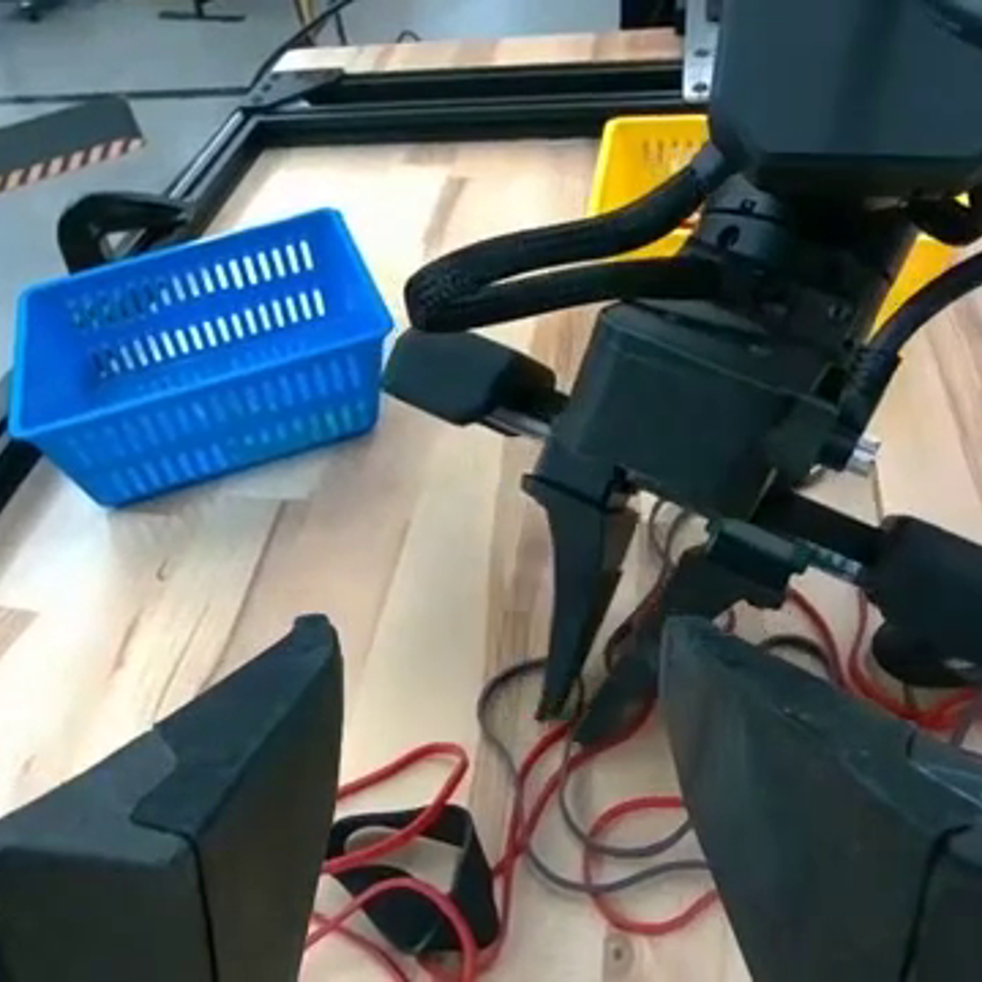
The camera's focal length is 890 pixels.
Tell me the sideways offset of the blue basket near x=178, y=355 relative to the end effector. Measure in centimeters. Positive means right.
-13.3
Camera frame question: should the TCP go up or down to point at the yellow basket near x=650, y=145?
up
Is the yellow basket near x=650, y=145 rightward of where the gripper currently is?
Yes.
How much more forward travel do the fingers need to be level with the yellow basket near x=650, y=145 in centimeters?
38.6
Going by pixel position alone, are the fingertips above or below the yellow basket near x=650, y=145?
Below.
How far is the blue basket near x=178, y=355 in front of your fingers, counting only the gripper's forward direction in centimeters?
33.8
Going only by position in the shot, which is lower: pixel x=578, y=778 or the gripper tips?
Pixel x=578, y=778.
